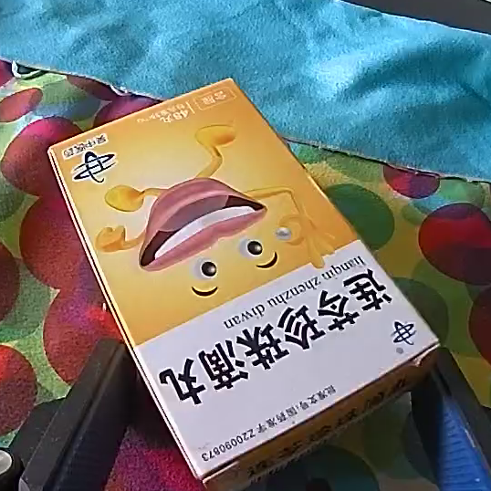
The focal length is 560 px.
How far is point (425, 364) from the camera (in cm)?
10.1
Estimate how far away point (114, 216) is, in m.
0.115
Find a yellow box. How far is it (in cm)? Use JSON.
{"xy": [264, 328], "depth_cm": 10.1}
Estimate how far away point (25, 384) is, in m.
0.118
